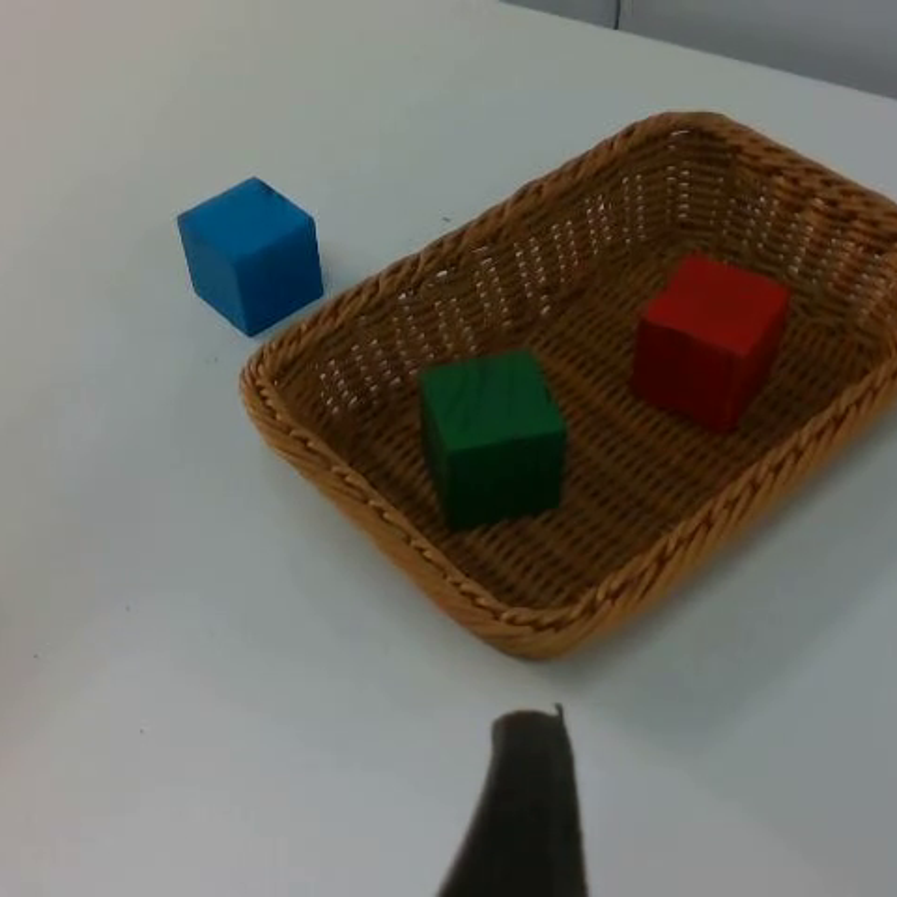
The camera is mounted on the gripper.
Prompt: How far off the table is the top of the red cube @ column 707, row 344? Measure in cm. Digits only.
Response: 6.3

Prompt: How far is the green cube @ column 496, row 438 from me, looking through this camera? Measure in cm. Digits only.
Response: 44.5

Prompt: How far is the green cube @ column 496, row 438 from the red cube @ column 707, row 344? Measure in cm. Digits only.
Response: 10.4

